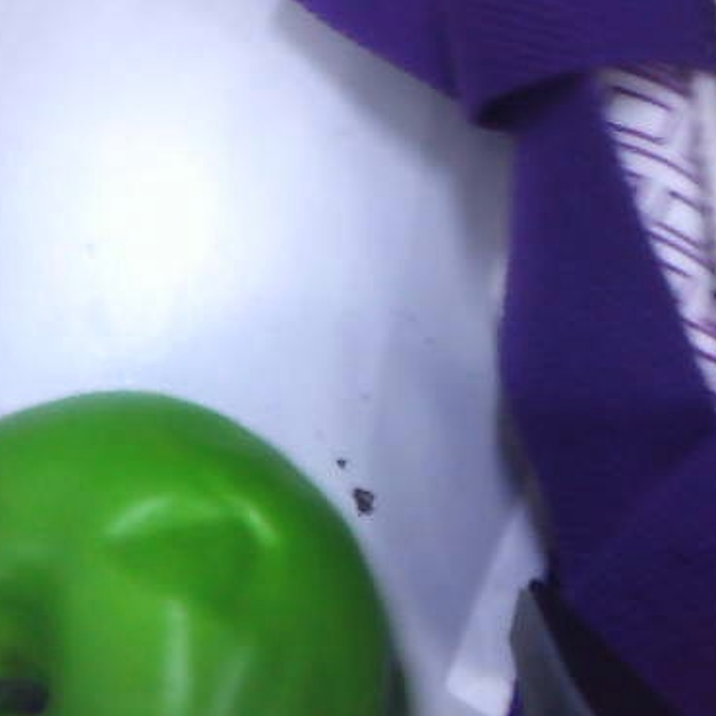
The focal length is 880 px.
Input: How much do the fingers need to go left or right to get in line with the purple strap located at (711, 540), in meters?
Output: right 0.067m
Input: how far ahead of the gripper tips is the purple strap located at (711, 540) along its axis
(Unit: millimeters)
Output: about 17mm
